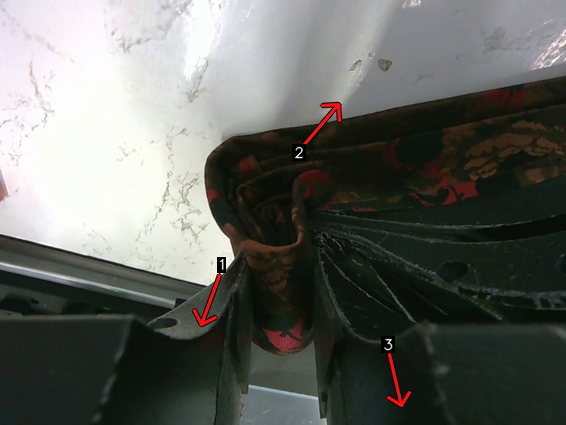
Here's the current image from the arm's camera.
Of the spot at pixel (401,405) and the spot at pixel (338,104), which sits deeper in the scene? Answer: The spot at pixel (338,104)
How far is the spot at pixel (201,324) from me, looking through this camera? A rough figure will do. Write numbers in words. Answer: Seven centimetres
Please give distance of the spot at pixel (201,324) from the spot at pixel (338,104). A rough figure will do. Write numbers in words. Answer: Eleven centimetres
